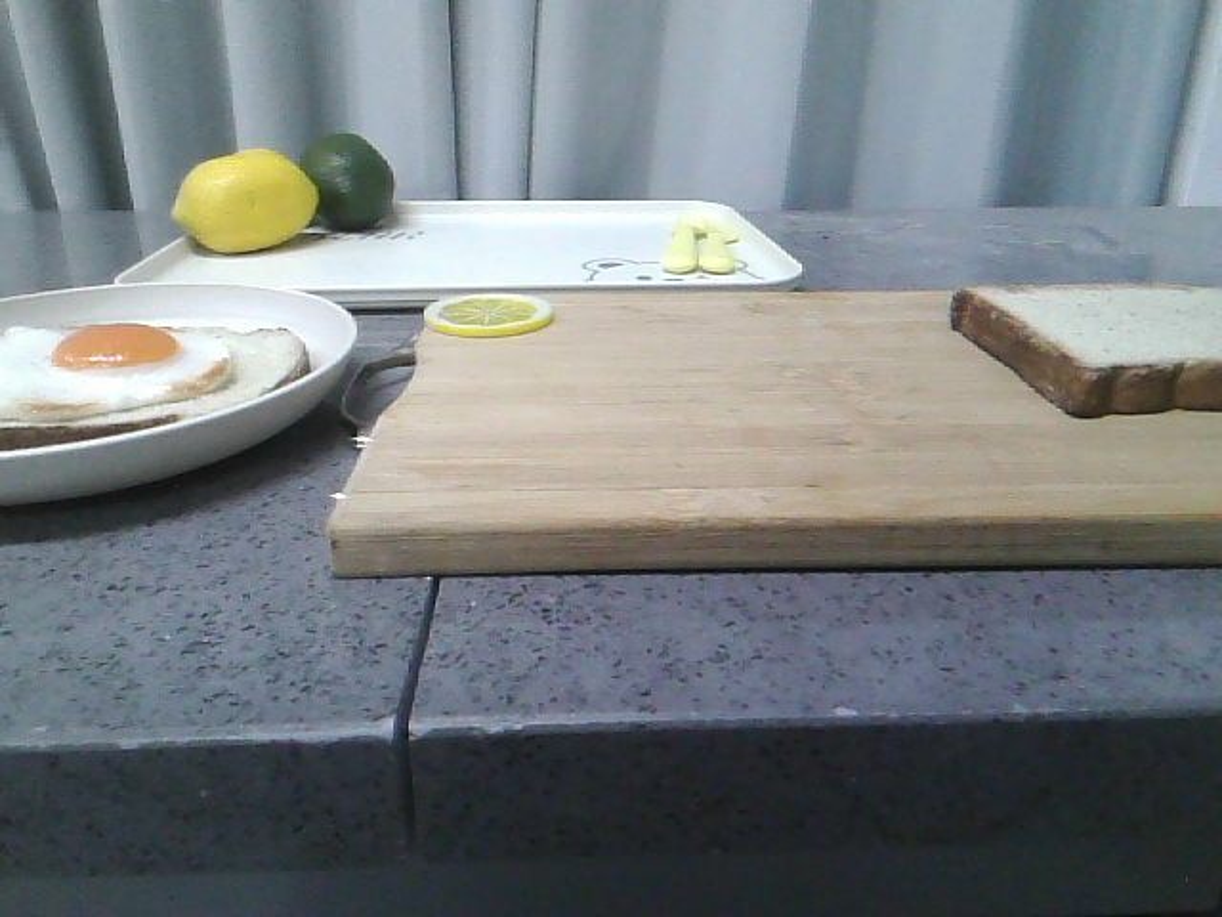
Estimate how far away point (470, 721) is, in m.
0.206
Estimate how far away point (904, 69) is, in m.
0.822
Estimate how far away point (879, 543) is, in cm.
25.8
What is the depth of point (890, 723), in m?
0.210
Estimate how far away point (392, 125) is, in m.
0.758
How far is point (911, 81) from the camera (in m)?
0.821
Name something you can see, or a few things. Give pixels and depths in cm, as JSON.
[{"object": "white round plate", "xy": [42, 470], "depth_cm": 26.6}, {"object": "green lime", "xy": [354, 176], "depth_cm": 65.0}, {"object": "yellow lemon", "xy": [241, 201], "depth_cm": 58.6}, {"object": "fried egg", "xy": [90, 365], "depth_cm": 33.2}, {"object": "grey pleated curtain", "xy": [927, 104], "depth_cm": 81.7}, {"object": "white bear print tray", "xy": [667, 256], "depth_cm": 56.7}]
